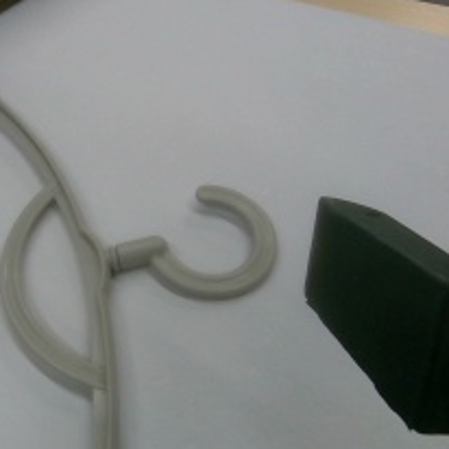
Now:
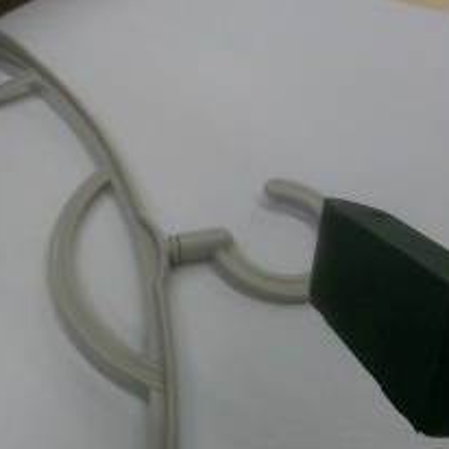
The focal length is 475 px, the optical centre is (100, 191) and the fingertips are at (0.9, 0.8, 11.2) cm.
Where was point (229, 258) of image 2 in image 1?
[164, 262]
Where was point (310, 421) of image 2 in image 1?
[239, 405]
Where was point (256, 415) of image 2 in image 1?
[190, 404]
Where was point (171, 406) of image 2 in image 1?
[113, 402]
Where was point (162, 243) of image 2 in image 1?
[102, 253]
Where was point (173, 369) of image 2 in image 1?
[114, 369]
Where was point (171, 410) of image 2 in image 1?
[112, 406]
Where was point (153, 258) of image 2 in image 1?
[95, 268]
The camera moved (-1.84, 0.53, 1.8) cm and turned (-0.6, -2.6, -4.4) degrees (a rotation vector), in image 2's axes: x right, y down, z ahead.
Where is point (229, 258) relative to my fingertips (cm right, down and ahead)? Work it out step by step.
Same point in image 1: (164, 262)
Lens distortion: small
Corrected for the turn = (164, 262) rotated by (0.6, 2.6, 4.4) degrees = (180, 263)
Disparity in x = 180 - 229 = -49 px
Pixels from centre = 180 - 100 = 80 px
Depth = (focal length × move right - pixels from centre × move ahead) / disparity = (475 × (-1.84) - 80 × 1.8) / (-49) = (-874 - 144) / (-49) = -1018 / (-49) = 20.8 cm
Right of the camera = (x - centre x) × depth / focal length = (229 - 100) × 20.8 / 475 = 5.6 cm
Down from the camera = (y - centre y) × depth / focal length = (258 - 191) × 20.8 / 475 = 2.9 cm
From the fingertips = (right, down, depth) - fingertips = (5.6, 2.9, 20.8) - (0.9, 0.8, 11.2) = (4.7, 2.1, 9.6) cm
Between the fingers? no
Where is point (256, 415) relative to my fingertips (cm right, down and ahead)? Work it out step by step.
Same point in image 1: (190, 404)
Lens distortion: small
Corrected for the turn = (190, 404) rotated by (0.6, 2.6, 4.4) degrees = (195, 407)
Disparity in x = 195 - 256 = -61 px
Pixels from centre = 195 - 100 = 95 px
Depth = (focal length × move right - pixels from centre × move ahead) / disparity = (475 × (-1.84) - 95 × 1.8) / (-61) = (-874 - 171) / (-61) = -1045 / (-61) = 17.1 cm
Right of the camera = (x - centre x) × depth / focal length = (256 - 100) × 17.1 / 475 = 5.6 cm
Down from the camera = (y - centre y) × depth / focal length = (415 - 191) × 17.1 / 475 = 8.1 cm
From the fingertips = (right, down, depth) - fingertips = (5.6, 8.1, 17.1) - (0.9, 0.8, 11.2) = (4.7, 7.3, 5.9) cm
Between the fingers? no
